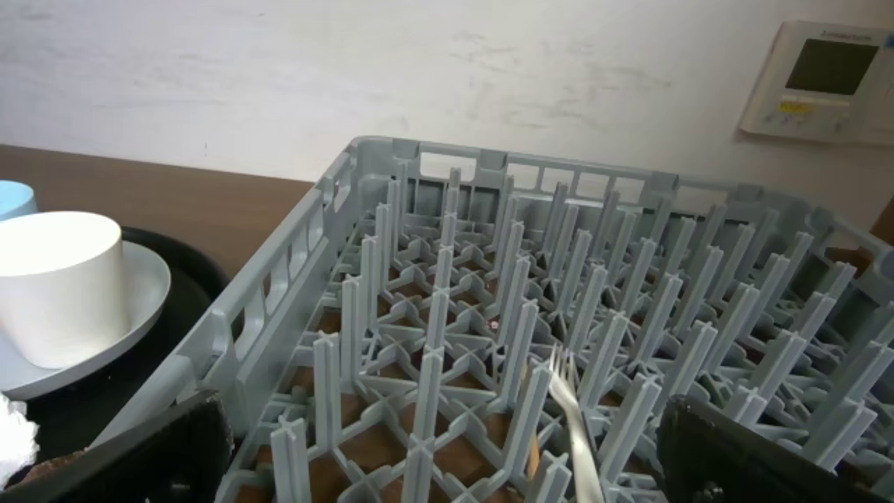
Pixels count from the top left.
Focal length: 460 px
In an unaltered print of this photo, which half, right or left, should you tell a friend to check for the part of the round black tray at x=73, y=411? left
If this photo were rotated a quarter turn anticlockwise, which part would the pale plate at x=30, y=382 end up in, bottom or top? bottom
